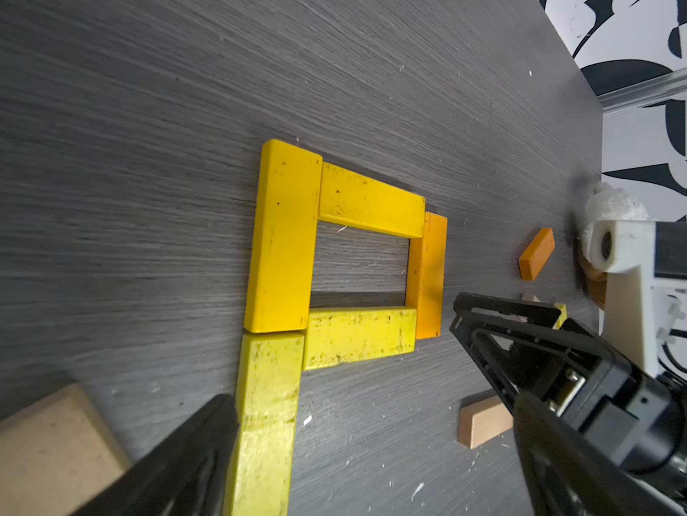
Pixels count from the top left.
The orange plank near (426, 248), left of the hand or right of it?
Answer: right
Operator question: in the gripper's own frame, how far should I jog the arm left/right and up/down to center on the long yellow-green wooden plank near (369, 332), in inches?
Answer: right by 0.1 inches / down by 1.6 inches
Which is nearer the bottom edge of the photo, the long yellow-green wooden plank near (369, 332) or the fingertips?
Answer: the fingertips
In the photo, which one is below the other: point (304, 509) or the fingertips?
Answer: point (304, 509)
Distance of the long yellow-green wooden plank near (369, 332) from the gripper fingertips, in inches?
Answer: 3.5 inches
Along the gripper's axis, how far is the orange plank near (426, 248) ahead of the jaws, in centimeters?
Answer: 13.5 centimeters
